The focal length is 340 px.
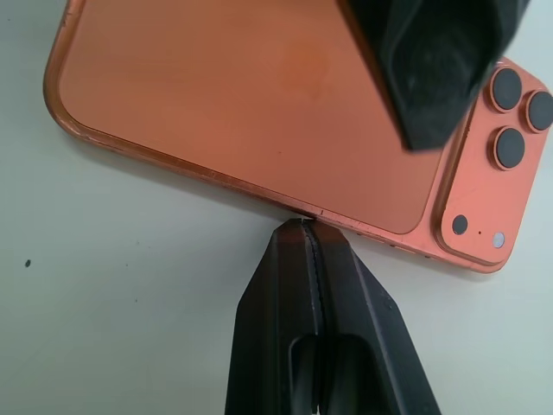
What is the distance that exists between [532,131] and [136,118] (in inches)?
5.40

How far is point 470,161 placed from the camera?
0.12 m

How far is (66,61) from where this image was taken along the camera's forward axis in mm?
78

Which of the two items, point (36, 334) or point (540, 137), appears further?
point (540, 137)

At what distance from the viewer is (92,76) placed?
80mm

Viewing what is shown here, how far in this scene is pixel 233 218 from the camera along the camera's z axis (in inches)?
3.88

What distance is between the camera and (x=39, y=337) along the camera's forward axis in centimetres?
8.2

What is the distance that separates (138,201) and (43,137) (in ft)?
0.09

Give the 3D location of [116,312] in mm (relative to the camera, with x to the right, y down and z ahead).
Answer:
(-40, 27, 87)

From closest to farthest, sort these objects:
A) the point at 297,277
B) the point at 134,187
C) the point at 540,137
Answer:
1. the point at 297,277
2. the point at 134,187
3. the point at 540,137

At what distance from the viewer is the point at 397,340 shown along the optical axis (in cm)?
5.9

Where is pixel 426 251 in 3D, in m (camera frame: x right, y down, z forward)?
(0.053, 0.015, 0.116)

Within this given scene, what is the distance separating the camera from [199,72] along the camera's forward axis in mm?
87

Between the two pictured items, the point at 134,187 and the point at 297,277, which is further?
the point at 134,187

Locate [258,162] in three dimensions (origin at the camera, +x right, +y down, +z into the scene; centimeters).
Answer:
(-0.4, -1.2, 9.3)

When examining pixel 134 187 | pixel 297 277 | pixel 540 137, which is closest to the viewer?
pixel 297 277

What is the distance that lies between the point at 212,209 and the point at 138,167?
0.90 inches

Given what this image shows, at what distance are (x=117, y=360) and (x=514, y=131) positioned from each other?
147 mm

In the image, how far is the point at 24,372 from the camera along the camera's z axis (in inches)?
3.19

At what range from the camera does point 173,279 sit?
0.09 meters

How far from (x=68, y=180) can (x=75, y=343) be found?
41 millimetres

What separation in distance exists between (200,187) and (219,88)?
0.088 feet

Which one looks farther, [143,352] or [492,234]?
[492,234]
